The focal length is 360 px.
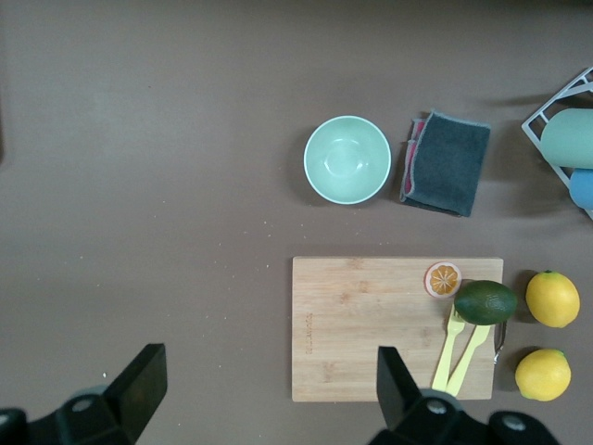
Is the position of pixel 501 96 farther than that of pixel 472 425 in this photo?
Yes

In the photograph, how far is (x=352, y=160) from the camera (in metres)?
0.532

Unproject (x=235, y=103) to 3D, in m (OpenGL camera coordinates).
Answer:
(-0.094, 0.179, -0.532)

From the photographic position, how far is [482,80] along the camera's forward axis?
1.754ft

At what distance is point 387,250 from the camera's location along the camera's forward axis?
564mm

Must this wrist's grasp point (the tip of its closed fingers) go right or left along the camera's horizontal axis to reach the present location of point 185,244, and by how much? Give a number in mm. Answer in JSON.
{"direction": "left", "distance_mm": 165}

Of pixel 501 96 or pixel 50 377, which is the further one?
pixel 50 377

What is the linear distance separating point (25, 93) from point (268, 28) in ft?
1.216

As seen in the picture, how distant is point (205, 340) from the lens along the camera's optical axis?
0.578 meters

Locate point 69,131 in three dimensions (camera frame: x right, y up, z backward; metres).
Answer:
(-0.344, 0.139, -0.532)

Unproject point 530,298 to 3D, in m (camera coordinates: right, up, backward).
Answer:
(0.362, -0.116, -0.554)

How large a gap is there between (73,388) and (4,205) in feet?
1.026

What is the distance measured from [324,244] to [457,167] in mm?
229

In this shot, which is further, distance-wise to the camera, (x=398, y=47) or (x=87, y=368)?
(x=87, y=368)

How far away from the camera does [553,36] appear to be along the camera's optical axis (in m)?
0.528

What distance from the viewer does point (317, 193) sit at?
551 mm

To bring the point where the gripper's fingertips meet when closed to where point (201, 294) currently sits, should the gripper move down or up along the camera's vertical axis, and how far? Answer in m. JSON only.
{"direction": "down", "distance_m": 0.052}

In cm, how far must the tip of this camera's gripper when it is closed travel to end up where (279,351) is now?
44.4

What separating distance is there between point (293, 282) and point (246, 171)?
7.25 inches

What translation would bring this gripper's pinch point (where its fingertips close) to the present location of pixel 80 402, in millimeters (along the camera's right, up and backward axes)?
(-54, 6, 58)

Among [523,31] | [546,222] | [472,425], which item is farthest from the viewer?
[546,222]

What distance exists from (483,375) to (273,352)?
13.57 inches

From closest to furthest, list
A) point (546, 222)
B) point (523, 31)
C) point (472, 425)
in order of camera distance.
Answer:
1. point (472, 425)
2. point (523, 31)
3. point (546, 222)

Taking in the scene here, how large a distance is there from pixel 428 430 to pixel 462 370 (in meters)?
0.562

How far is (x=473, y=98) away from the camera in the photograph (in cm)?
53.8

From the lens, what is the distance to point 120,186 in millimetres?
544

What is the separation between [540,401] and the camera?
60.1cm
